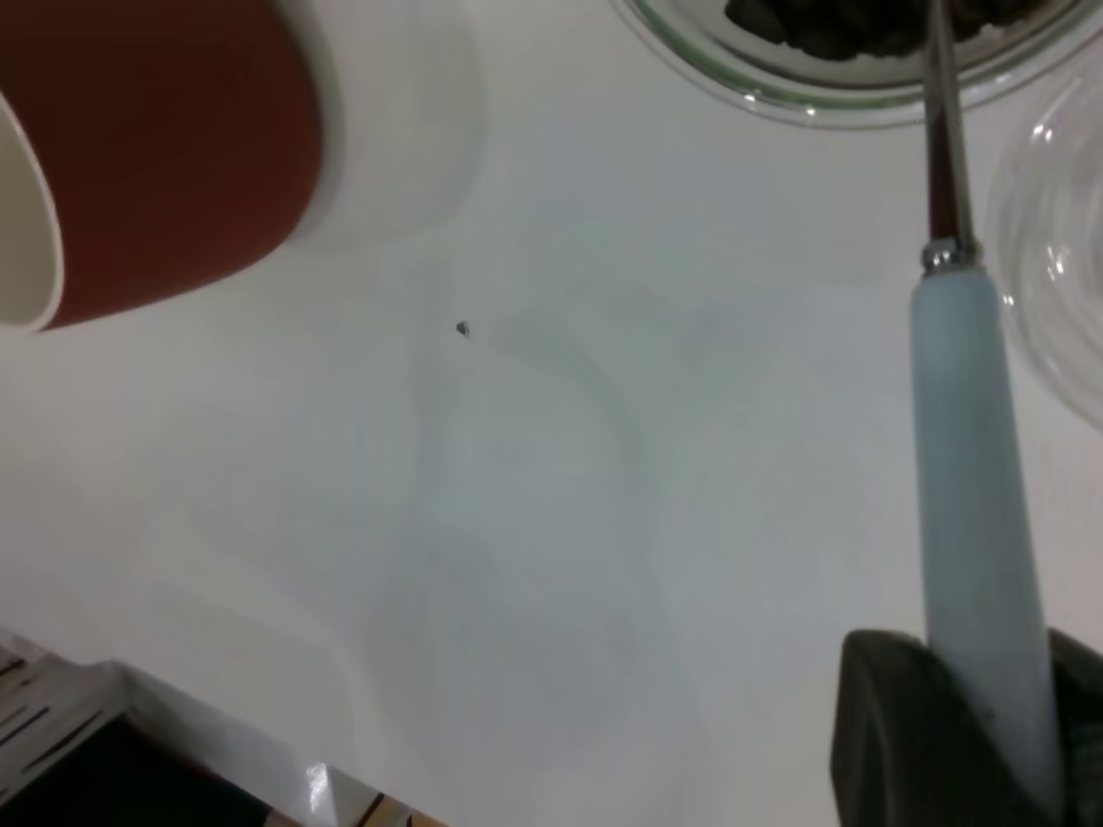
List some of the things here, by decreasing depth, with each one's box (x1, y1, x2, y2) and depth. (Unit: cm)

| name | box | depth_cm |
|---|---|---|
| reddish brown cup | [0, 0, 322, 329] | 24.6 |
| clear glass bowl | [986, 48, 1103, 429] | 21.1 |
| clear glass bowl | [614, 0, 1103, 129] | 16.2 |

